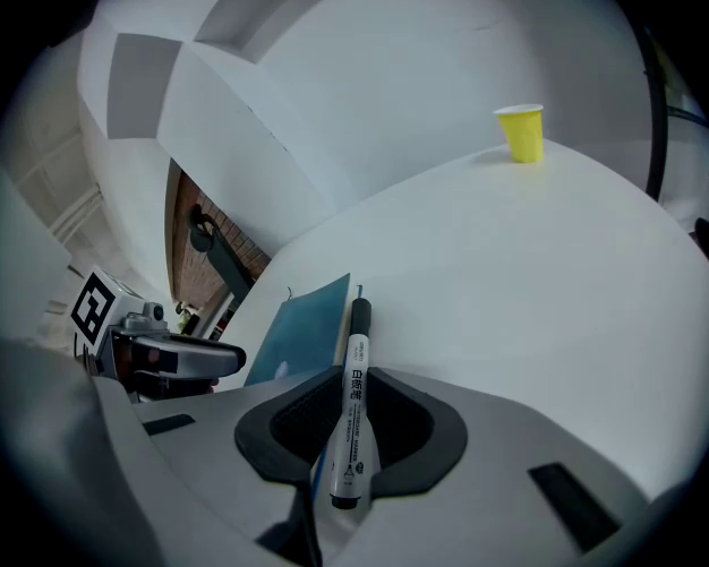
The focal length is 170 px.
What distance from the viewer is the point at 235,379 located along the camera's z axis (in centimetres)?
21.6

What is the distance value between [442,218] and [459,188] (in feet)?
0.25

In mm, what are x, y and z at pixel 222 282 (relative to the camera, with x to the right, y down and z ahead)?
(-1287, -13, 1441)

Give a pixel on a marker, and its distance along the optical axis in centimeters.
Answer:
(357, 336), 12.7 centimeters

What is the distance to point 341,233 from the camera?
1.083 ft

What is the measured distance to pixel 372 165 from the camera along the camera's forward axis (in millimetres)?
332

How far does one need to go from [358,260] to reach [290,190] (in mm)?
340

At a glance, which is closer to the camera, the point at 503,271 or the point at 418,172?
the point at 503,271

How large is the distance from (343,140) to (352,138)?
20 millimetres

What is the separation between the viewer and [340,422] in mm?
96

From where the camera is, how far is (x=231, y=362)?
13.5 centimetres

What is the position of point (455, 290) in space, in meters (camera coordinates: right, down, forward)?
(0.078, 0.005, 0.120)

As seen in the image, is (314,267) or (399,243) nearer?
(399,243)

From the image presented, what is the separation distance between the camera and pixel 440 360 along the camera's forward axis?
0.316 ft

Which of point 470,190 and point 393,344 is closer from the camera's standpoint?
point 393,344

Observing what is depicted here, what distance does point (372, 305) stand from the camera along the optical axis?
0.16m

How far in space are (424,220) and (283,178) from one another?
1.260 feet

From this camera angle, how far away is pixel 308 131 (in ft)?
0.97
